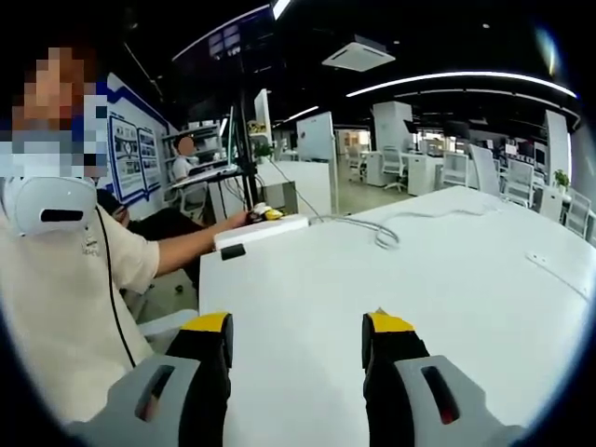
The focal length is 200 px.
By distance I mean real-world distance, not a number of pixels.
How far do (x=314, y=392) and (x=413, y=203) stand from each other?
60.1cm

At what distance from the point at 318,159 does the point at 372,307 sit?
2.45 m

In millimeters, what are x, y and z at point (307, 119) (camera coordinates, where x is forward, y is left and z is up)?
(2455, -146, 1494)

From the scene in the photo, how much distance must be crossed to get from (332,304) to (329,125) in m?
2.25

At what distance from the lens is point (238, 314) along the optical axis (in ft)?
0.74

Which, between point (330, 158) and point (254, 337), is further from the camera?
point (330, 158)

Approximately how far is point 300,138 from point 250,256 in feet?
9.25

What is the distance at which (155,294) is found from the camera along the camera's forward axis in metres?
1.30

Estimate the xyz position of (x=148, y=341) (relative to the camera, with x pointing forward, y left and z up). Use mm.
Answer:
(271, 314, -243)

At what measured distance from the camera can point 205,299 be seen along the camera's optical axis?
254mm

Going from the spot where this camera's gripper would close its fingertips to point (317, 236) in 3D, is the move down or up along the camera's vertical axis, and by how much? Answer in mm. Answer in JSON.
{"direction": "up", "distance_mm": 35}

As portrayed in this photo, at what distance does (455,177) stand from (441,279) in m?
3.42

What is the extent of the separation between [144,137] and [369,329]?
3981 millimetres

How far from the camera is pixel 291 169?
1.88 metres

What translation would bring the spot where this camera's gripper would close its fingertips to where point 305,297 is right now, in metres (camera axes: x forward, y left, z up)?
(0.120, 0.000, -0.038)

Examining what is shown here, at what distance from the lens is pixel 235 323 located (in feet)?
0.69

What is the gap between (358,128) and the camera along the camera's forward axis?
5215mm

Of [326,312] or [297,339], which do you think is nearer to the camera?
[297,339]

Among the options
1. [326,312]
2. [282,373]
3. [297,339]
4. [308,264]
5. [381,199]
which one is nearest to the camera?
[282,373]

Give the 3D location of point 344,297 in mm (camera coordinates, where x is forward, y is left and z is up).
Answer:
(239, -61, -92)

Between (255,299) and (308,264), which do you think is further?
(308,264)

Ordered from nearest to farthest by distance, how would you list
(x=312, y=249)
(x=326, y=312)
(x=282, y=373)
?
1. (x=282, y=373)
2. (x=326, y=312)
3. (x=312, y=249)

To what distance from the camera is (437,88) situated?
120.62 inches

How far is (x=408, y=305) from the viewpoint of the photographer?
20.3cm

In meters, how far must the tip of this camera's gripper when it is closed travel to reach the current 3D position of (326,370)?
0.08

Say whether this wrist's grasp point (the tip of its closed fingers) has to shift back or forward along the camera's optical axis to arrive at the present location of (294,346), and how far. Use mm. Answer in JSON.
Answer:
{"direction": "forward", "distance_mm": 48}

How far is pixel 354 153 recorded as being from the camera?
16.101 feet
